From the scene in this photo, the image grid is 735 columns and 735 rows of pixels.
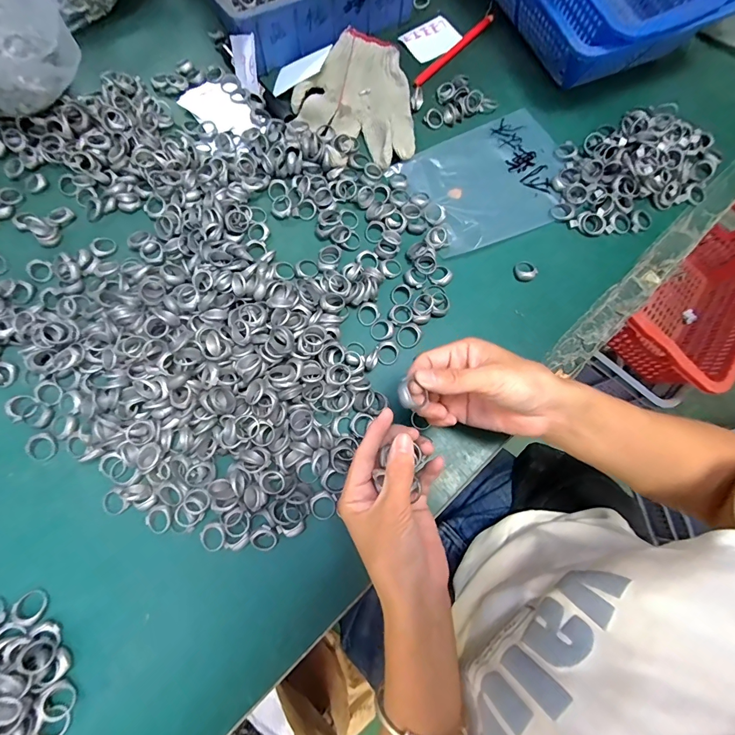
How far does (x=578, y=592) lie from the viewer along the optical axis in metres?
0.248

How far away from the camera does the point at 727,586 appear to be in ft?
0.642

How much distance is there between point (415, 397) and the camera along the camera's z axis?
28.4 cm

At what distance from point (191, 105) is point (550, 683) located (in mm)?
632

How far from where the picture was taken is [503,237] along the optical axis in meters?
0.413

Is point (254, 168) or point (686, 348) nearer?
point (254, 168)

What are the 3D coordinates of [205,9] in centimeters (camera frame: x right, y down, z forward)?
(-21.6, -47.6, 52.3)

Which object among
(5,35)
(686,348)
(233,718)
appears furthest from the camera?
(686,348)

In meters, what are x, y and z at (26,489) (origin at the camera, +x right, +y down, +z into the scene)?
(-0.296, 0.106, 0.341)

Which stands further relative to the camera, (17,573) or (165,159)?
(165,159)

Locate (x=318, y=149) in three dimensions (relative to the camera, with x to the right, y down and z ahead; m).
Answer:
(-0.054, -0.240, 0.432)

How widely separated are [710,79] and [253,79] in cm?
58.1

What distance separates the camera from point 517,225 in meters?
0.422

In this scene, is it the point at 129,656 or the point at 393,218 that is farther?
the point at 393,218

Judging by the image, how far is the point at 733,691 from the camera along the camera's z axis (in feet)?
0.577

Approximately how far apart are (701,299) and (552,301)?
858 millimetres

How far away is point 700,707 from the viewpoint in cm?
17.9

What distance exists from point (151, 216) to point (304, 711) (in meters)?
0.543

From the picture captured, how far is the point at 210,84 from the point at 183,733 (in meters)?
0.646

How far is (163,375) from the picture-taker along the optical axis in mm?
347

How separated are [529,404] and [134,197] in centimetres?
44.8

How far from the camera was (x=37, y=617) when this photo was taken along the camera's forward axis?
0.310m

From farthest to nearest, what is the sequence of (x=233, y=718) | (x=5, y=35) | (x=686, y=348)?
(x=686, y=348)
(x=5, y=35)
(x=233, y=718)
